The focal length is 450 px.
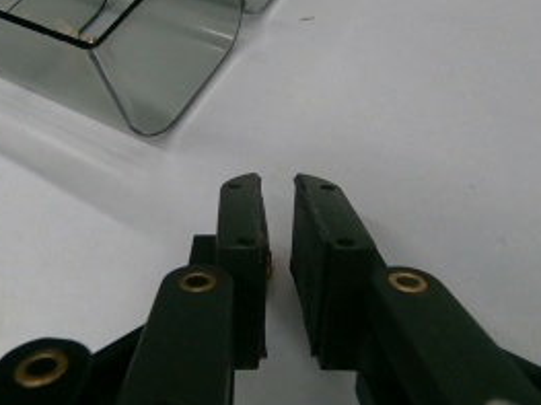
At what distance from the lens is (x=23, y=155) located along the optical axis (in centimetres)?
14.2

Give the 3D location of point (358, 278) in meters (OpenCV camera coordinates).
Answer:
(0.014, 0.012, 0.073)

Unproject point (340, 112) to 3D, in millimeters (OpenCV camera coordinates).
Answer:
(22, -28, 141)

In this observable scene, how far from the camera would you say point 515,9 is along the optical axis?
0.513 feet

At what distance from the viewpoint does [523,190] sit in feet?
0.407

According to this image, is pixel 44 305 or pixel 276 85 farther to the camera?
pixel 276 85

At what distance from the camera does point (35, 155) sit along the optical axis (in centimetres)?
14.2

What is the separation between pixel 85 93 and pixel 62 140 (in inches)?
1.14

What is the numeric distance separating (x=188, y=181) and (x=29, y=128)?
0.206 ft

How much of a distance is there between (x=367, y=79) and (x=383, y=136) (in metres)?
0.023

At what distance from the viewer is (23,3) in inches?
6.96

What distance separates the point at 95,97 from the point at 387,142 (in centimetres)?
8.5

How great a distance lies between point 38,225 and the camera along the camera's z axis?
129 mm

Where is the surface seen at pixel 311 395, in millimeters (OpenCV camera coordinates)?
(9, 44, 103)

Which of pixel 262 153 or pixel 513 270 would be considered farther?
pixel 262 153

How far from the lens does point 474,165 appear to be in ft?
0.423

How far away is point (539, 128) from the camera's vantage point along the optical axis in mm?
133

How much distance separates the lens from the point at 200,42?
13.3cm

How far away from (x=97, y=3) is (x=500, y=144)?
15.2 centimetres

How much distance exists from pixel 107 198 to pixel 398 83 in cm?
9.8
